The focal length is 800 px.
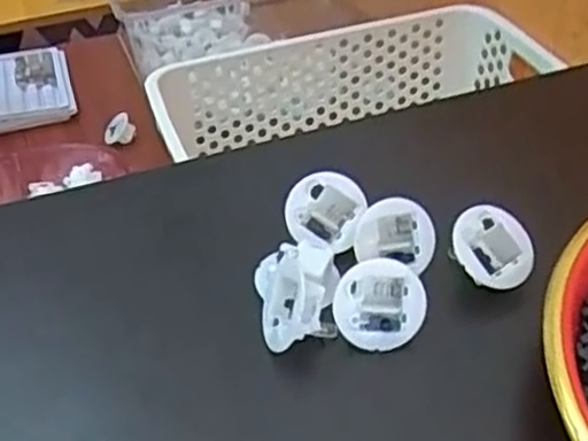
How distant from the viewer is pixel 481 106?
41.6 centimetres

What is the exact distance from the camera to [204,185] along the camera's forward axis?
1.288 ft

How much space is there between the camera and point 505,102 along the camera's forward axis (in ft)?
1.38

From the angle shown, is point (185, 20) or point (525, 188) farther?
point (185, 20)

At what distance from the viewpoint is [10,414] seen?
447mm

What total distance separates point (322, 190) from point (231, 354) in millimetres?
179

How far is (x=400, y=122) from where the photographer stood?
0.41m

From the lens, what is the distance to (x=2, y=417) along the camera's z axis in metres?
0.45

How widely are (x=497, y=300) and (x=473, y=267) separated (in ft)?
0.07

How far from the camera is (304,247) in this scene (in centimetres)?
30.6

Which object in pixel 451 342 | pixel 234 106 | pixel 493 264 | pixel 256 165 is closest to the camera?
pixel 493 264

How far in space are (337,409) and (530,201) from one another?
0.16m

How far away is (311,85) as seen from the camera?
714 millimetres

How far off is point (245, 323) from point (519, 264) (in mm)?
198

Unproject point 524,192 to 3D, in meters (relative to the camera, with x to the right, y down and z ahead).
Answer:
(0.118, -0.014, 0.416)

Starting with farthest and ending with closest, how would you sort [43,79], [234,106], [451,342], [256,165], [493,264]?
1. [43,79]
2. [234,106]
3. [256,165]
4. [451,342]
5. [493,264]

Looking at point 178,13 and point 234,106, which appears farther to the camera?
point 178,13

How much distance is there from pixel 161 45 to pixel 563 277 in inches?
27.04

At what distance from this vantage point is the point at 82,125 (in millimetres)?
829

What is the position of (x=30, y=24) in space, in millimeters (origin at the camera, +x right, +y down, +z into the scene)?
(-367, -273, 1099)

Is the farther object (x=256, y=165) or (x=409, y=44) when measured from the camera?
(x=409, y=44)

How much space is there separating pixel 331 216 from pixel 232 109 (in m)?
0.39

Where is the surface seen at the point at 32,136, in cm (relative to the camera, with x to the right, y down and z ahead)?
(-26.8, -8.7, 81.1)
